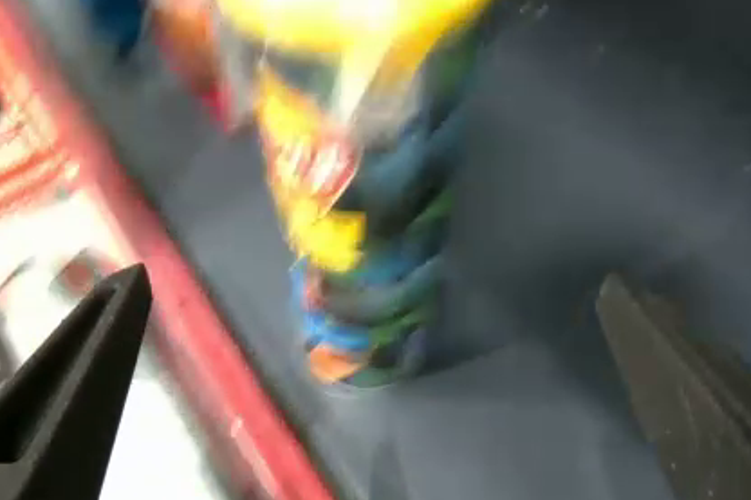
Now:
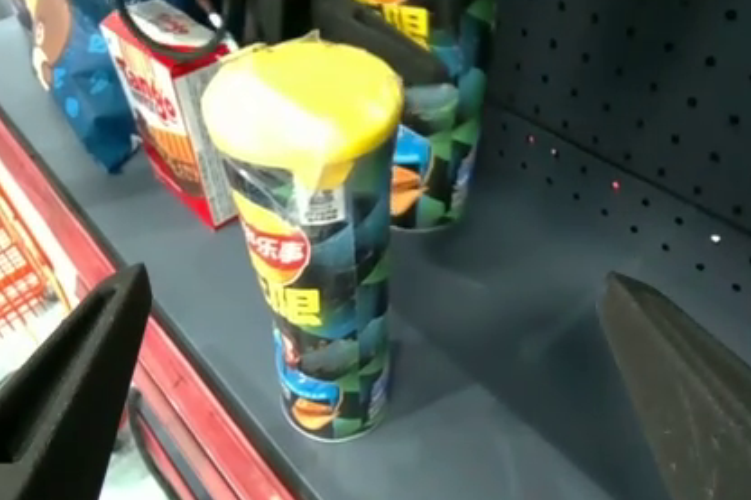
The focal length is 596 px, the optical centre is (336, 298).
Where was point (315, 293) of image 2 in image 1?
[359, 219]
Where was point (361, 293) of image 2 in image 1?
[413, 232]
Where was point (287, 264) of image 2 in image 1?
[322, 184]
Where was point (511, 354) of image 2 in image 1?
[572, 306]
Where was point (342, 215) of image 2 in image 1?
[405, 122]
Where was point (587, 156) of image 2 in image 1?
[693, 70]
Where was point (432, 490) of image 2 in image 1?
[466, 457]
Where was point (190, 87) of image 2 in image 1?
out of view
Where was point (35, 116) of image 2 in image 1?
out of view
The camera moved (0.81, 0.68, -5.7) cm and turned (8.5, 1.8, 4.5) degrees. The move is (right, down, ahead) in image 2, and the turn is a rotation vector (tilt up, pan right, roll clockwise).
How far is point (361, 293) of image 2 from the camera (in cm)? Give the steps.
Match in image 1: (413, 232)
Lens distortion: small
Without the rotation = (413, 232) rotated by (-8.5, -1.8, -4.5) degrees = (392, 316)
Shift in x = 392 - 361 = 31 px
Pixels from centre = 392 - 336 = 56 px
Depth = (focal length * move right - pixels from centre * move ahead) / shift = (596 * 0.81 - 56 * (-5.7)) / 31 = (482.76 - (-319.2)) / 31 = 801.96 / 31 = 25.9 cm
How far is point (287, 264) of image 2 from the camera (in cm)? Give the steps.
Match in image 1: (322, 184)
Lens distortion: small
Without the rotation = (322, 184) rotated by (-8.5, -1.8, -4.5) degrees = (298, 276)
Shift in y = 276 - 264 = 12 px
Pixels from centre = 276 - 298 = -22 px
Depth = (focal length * move down - pixels from centre * move ahead) / shift = (596 * 0.68 - (-22) * (-5.7)) / 12 = (405.28 - 125.4) / 12 = 279.88 / 12 = 23.3 cm
